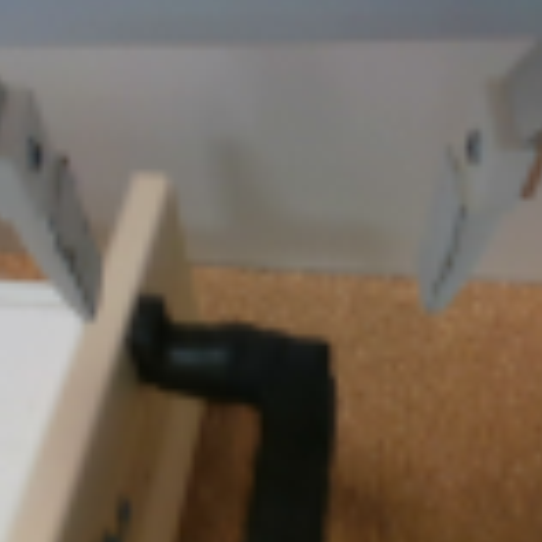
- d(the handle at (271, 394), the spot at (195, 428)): 6 inches
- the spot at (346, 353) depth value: 18 inches
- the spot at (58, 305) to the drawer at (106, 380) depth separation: 4 inches
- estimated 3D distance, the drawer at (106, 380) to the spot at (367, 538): 8 inches
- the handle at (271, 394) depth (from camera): 11 inches
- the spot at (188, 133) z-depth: 16 inches
